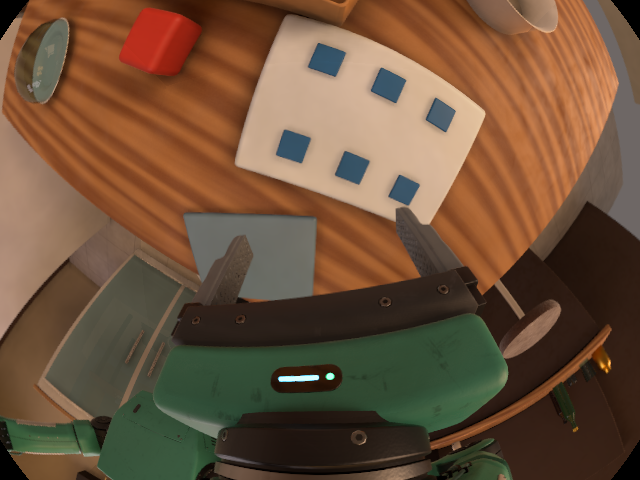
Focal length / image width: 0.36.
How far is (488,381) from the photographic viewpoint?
0.038 m

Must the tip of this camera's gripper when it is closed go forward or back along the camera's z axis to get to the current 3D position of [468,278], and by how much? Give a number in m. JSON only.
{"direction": "back", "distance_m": 0.083}

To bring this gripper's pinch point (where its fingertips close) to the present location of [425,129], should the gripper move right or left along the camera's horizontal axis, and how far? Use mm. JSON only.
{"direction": "right", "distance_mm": 99}

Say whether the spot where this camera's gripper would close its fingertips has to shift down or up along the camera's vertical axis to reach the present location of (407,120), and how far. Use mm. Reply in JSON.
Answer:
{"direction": "up", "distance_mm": 105}

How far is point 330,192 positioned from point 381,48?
14.8cm

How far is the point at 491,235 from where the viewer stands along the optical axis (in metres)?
0.255

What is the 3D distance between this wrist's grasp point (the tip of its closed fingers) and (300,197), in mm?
81

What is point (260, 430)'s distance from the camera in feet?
0.113

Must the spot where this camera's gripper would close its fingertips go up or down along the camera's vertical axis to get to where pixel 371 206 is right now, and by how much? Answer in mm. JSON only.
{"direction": "up", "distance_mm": 29}

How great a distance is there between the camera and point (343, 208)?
0.239 m

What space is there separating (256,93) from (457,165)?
20.8 cm

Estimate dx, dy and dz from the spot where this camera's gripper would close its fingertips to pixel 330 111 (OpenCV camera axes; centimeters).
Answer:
(0.9, -10.7, 1.2)

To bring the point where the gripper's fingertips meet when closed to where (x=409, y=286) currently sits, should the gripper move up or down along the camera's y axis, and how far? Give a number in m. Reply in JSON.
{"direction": "down", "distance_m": 0.021}

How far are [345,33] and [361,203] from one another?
16.6 centimetres

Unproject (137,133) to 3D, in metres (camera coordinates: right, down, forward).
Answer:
(-0.213, -0.124, 0.184)

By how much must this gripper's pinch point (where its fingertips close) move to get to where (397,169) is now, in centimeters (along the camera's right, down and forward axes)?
(7.4, -6.3, 3.9)

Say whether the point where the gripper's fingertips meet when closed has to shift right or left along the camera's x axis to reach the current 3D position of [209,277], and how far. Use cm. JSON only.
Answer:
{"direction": "left", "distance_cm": 6.6}

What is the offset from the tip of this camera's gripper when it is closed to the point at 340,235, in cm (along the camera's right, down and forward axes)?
(2.3, 0.0, 9.2)

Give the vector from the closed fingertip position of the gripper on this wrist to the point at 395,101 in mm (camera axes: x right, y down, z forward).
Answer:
(66, -117, 3)

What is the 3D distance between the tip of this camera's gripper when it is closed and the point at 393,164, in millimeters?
103
